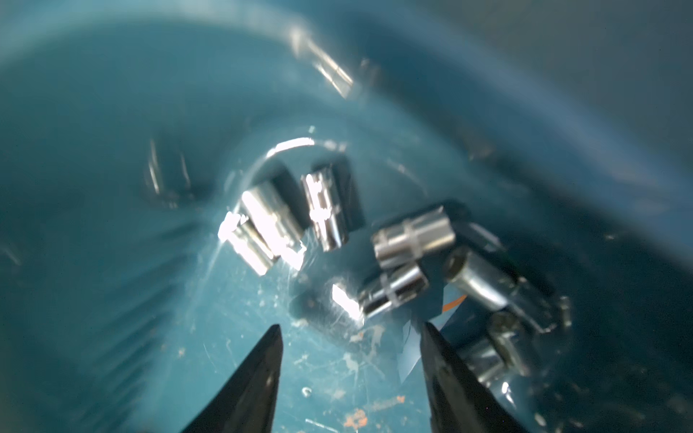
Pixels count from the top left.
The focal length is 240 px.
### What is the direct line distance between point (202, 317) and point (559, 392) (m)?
0.145 m.

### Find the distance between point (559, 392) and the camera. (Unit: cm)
8.9 cm.

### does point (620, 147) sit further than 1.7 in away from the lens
Yes.

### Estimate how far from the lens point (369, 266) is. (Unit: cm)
9.5 cm.

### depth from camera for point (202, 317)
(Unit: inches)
4.3 in.

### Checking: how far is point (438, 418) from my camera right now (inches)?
3.2 in.

